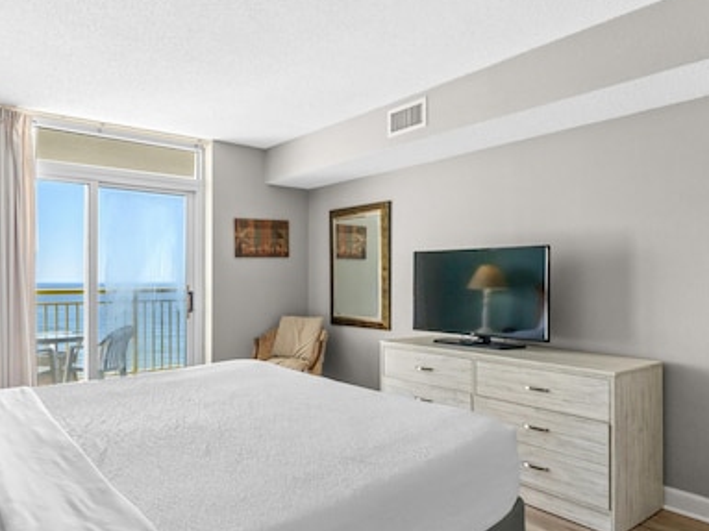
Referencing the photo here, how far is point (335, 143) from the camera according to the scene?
436cm

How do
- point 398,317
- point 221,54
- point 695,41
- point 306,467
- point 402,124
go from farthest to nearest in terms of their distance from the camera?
point 398,317
point 402,124
point 221,54
point 695,41
point 306,467

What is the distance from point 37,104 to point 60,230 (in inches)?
39.9

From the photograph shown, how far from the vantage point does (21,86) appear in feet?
10.9

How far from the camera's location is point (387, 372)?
3.86m

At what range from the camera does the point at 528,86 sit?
10.1 feet

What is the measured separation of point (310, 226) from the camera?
552 centimetres

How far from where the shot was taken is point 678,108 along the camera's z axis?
305cm

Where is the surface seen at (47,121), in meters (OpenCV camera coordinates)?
(-2.47, -1.15, 3.93)

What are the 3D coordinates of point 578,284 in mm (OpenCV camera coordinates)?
(1419, 131, 3419)

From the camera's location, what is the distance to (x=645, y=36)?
2656 millimetres

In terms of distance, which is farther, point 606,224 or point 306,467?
point 606,224

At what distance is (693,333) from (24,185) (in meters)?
4.56

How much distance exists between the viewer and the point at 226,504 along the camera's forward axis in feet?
4.09

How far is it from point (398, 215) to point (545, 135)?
140cm

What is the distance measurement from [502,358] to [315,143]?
250cm

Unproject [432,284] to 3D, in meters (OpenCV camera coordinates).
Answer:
(0.57, 0.15, 3.94)

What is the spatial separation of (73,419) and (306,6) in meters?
2.15

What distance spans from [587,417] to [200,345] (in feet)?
11.2

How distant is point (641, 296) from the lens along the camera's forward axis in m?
3.14

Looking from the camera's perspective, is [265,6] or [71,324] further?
[71,324]

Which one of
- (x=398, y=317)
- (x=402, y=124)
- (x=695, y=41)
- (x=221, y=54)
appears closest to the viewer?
(x=695, y=41)
